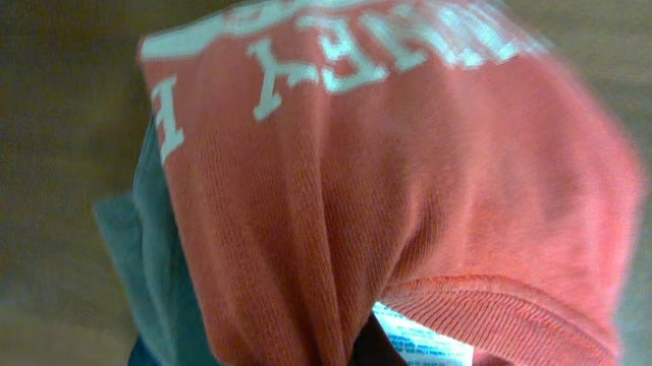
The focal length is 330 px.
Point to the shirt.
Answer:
[409, 183]

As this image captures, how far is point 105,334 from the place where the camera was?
29.2 centimetres

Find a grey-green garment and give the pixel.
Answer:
(153, 265)

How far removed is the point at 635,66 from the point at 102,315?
48.3cm

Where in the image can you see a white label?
(423, 341)

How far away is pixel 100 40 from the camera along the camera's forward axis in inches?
12.00

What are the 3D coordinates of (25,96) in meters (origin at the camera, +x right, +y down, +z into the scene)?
(-0.288, -0.084, 0.313)

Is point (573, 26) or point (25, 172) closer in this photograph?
point (573, 26)

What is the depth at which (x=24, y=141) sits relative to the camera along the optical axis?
1.020ft

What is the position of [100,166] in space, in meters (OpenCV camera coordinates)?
(-0.207, -0.016, 0.299)

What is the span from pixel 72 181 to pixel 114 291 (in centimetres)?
10.9

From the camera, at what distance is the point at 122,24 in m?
0.302

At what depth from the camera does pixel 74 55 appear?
1.009ft

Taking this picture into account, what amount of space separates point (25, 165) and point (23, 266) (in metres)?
0.096

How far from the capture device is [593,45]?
25.2cm

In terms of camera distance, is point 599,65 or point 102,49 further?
point 102,49

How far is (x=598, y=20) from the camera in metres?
0.252

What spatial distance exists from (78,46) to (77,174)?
121 mm

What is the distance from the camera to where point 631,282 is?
0.246 metres
